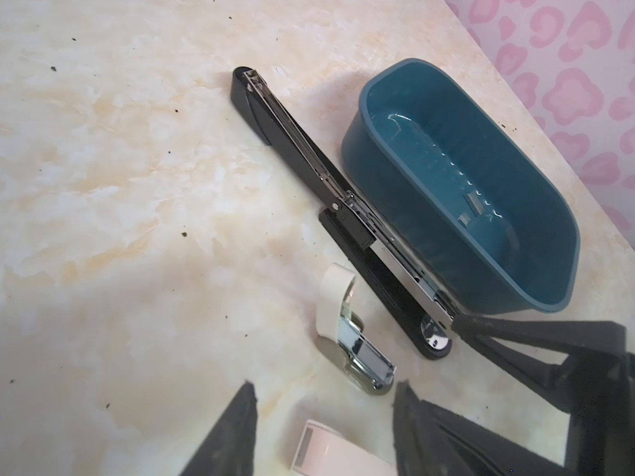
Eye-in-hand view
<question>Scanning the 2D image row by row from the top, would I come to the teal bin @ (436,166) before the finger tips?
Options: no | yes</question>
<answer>yes</answer>
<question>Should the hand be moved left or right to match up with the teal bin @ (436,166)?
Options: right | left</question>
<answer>right</answer>
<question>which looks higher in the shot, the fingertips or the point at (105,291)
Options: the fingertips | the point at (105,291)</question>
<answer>the point at (105,291)</answer>
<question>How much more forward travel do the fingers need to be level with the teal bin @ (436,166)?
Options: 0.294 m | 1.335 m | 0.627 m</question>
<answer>0.294 m</answer>
